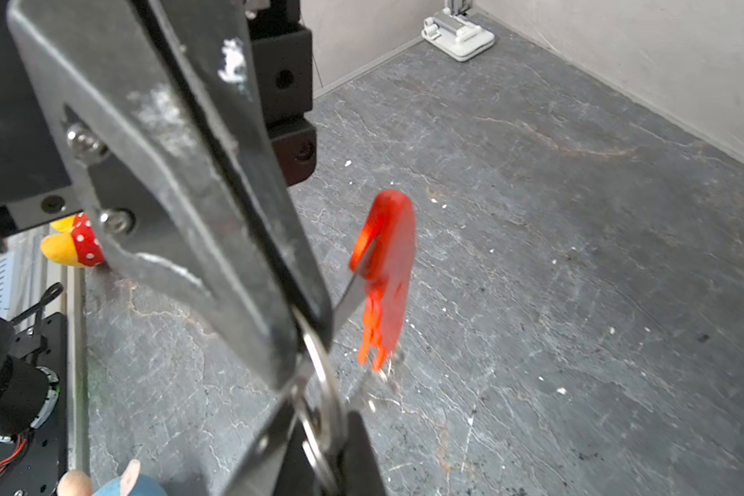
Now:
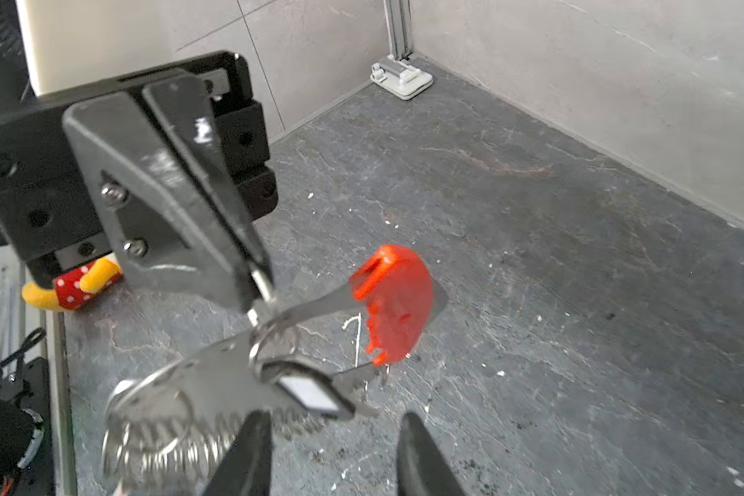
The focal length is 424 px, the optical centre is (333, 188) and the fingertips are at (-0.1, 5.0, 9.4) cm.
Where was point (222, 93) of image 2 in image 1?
[258, 10]
